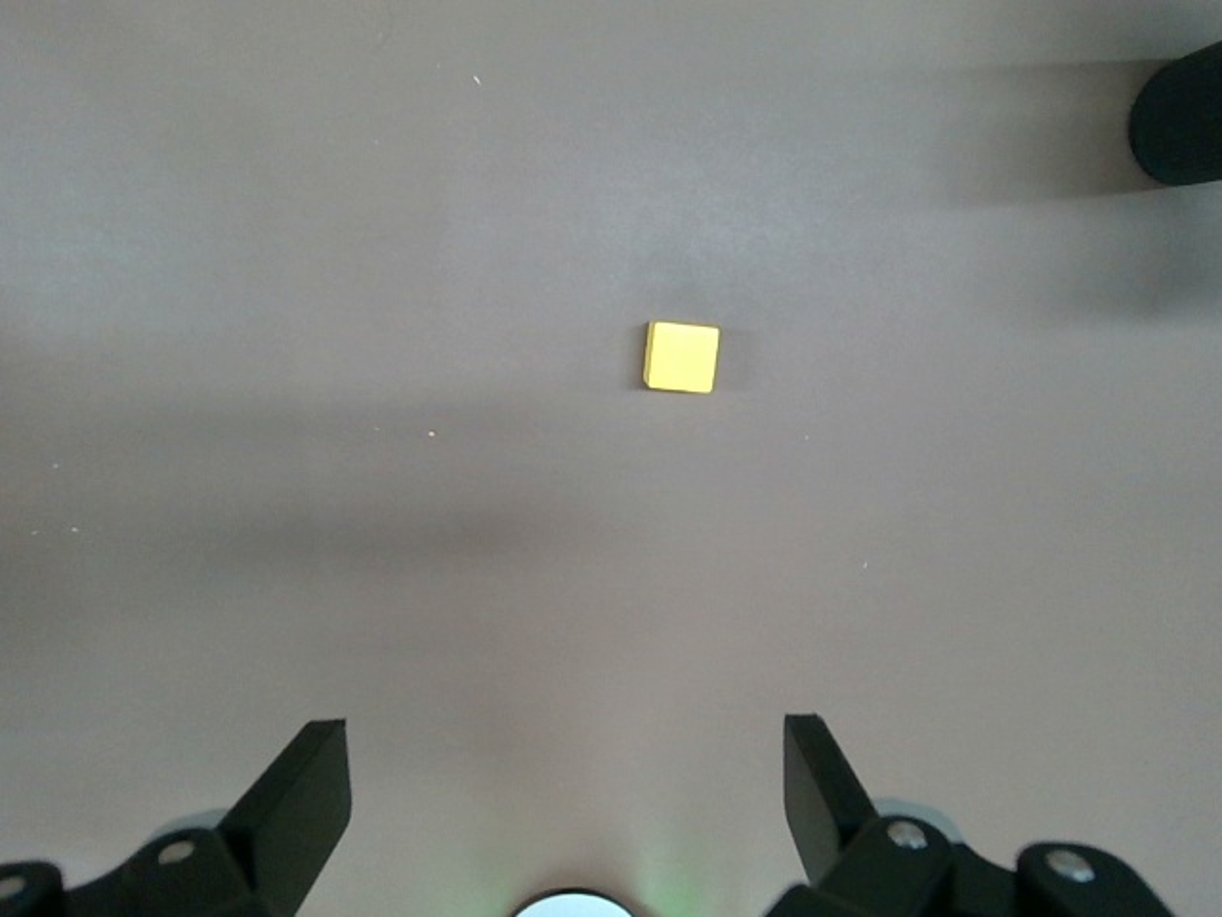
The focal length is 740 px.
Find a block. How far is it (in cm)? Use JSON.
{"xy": [680, 358], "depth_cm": 56.4}
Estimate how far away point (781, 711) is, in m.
0.68
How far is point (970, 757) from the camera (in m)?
0.69
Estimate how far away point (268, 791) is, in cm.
12.0
